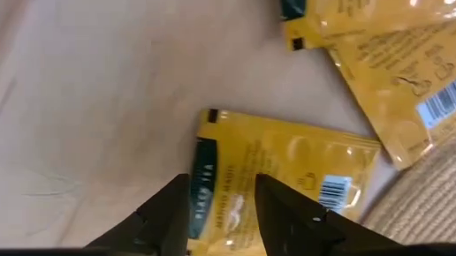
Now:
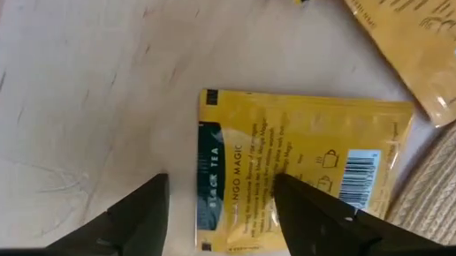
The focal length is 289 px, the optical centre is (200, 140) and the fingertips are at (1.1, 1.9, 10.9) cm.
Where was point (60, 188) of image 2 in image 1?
[51, 193]
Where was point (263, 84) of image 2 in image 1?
[259, 110]
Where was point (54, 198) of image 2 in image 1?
[44, 202]
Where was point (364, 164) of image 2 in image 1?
[337, 189]
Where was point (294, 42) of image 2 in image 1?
[285, 82]
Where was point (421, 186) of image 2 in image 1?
[380, 219]
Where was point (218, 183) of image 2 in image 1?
[207, 196]
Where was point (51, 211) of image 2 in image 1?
[40, 214]
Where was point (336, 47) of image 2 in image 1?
[321, 91]
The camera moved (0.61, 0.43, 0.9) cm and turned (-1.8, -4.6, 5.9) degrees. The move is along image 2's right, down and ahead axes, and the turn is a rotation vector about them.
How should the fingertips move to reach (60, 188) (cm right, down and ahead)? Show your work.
In image 1: (51, 193)
Lens distortion: small
With the camera's turn undone = (51, 193) rotated by (1.8, 4.6, -5.9) degrees = (85, 195)
Disparity in x = 85 - 60 = 25 px
Pixels from centre = 85 - 200 = -115 px
Depth = (focal length * move right - pixels from centre * move ahead) / disparity = (289 * 0.61 - (-115) * 0.9) / 25 = (176.29 - (-103.5)) / 25 = 279.79 / 25 = 11.2 cm
Right of the camera = (x - centre x) * depth / focal length = (60 - 200) * 11.2 / 289 = -5.4 cm
Down from the camera = (y - centre y) * depth / focal length = (188 - 140) * 11.2 / 289 = 1.9 cm
Offset = (right, down, depth) - fingertips = (-5.4, 1.9, 11.2) - (1.1, 1.9, 10.9) = (-6.5, 0.0, 0.3) cm
Between the fingers? no
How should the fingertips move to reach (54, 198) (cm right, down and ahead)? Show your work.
In image 1: (44, 202)
Lens distortion: small
With the camera's turn undone = (44, 202) rotated by (1.8, 4.6, -5.9) degrees = (80, 204)
Disparity in x = 80 - 54 = 26 px
Pixels from centre = 80 - 200 = -120 px
Depth = (focal length * move right - pixels from centre * move ahead) / disparity = (289 * 0.61 - (-120) * 0.9) / 26 = (176.29 - (-108)) / 26 = 284.29 / 26 = 10.9 cm
Right of the camera = (x - centre x) * depth / focal length = (54 - 200) * 10.9 / 289 = -5.5 cm
Down from the camera = (y - centre y) * depth / focal length = (198 - 140) * 10.9 / 289 = 2.2 cm
Offset = (right, down, depth) - fingertips = (-5.5, 2.2, 10.9) - (1.1, 1.9, 10.9) = (-6.6, 0.3, 0.0) cm
Between the fingers? no
